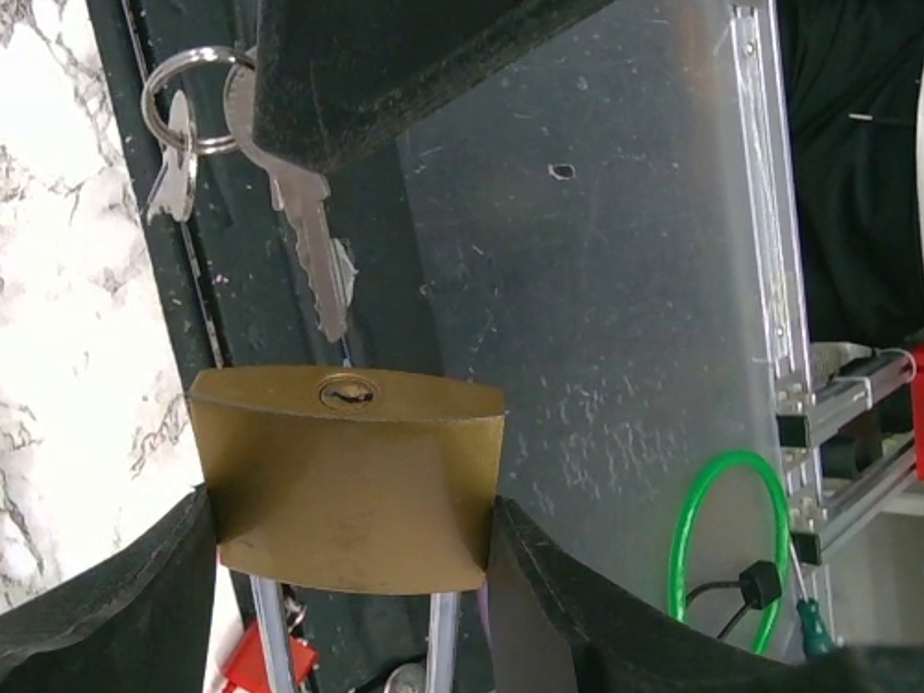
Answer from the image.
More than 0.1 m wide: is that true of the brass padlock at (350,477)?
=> no
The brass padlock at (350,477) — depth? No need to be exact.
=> 13 cm
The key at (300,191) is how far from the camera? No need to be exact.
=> 11 cm
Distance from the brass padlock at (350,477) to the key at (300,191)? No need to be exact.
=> 5 cm
